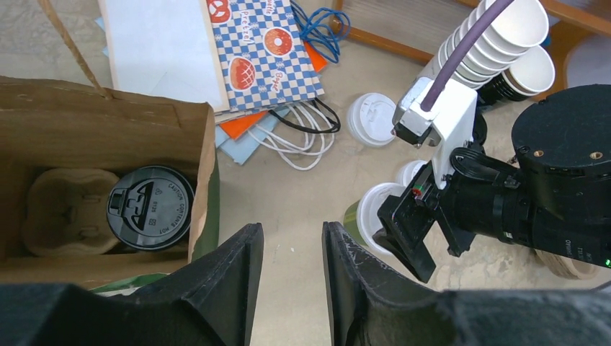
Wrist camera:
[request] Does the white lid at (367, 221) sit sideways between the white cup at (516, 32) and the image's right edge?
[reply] no
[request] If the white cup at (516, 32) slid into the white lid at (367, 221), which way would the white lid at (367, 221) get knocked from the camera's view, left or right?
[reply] left
